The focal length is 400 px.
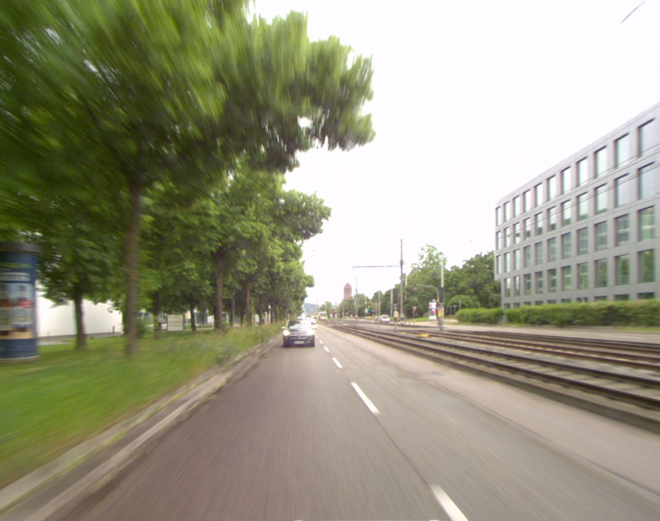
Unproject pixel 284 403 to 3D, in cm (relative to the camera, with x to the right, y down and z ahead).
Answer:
(-92, 280, 746)

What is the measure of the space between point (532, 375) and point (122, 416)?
1007cm

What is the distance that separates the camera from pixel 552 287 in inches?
1915

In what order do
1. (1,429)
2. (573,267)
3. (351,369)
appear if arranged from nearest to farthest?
(1,429) → (351,369) → (573,267)

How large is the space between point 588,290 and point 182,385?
4494 centimetres

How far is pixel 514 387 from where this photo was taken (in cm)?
818

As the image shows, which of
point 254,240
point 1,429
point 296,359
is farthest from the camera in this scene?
point 254,240

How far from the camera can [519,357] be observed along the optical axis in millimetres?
14815

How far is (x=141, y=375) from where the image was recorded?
7.23 meters

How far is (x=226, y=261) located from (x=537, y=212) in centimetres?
4501

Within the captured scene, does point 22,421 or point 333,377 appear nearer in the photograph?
point 22,421

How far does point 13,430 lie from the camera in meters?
3.23

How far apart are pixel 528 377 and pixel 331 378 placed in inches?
186

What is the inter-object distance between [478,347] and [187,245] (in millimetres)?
14034

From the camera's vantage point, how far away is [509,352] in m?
16.5

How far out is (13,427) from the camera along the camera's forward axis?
11.1 feet

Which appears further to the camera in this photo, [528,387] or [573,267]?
[573,267]

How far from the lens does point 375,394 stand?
832 cm

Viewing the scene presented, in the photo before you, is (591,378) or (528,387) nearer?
(528,387)

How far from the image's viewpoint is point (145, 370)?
765 centimetres

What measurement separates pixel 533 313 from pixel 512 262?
19.3 meters

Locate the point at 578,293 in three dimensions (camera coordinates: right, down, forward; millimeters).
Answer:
(25503, 3751, 43938)

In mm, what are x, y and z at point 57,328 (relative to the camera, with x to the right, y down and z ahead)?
(-33268, 8193, 45700)
